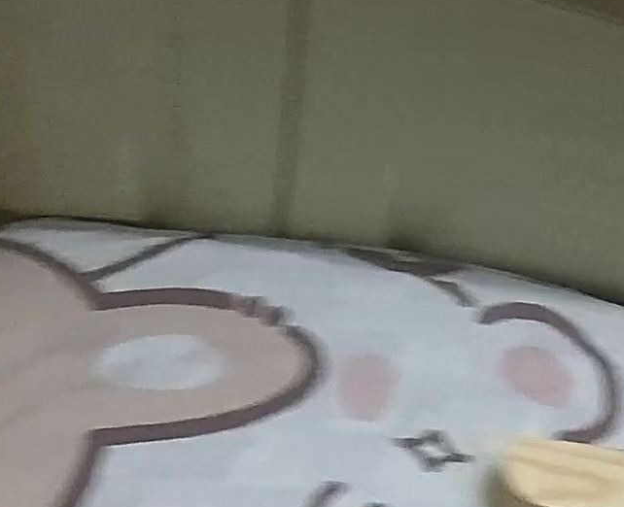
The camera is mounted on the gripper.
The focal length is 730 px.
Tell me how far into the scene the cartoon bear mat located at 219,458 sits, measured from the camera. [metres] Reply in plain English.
From the lens, the cartoon bear mat located at 219,458 is about 0.355m away.
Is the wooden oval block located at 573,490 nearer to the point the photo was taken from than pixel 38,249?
yes
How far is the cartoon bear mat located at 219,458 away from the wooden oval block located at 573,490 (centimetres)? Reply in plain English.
The vector from the cartoon bear mat located at 219,458 to the wooden oval block located at 573,490 has a length of 17.9cm.
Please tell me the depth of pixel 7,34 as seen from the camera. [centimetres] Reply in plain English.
The distance between the lens and pixel 7,34 is 45.9cm.
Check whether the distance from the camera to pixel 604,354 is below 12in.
no
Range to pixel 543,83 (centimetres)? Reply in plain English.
In this image, the depth of pixel 543,83 is roughly 39.3cm.
